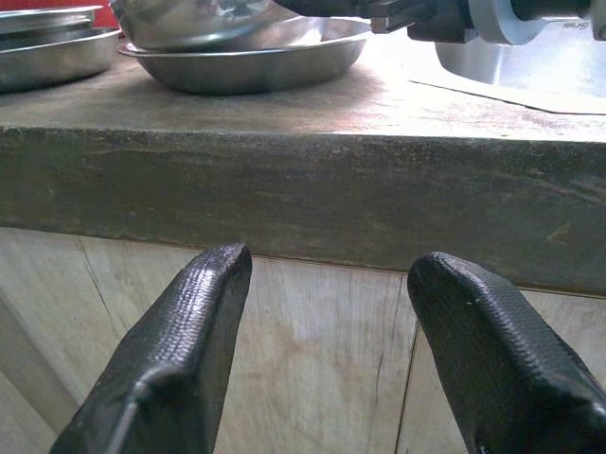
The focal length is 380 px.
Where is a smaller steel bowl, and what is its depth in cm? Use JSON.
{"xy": [282, 68], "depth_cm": 22.5}
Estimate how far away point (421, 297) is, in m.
0.097
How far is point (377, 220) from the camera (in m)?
0.195
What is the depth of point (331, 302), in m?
0.270
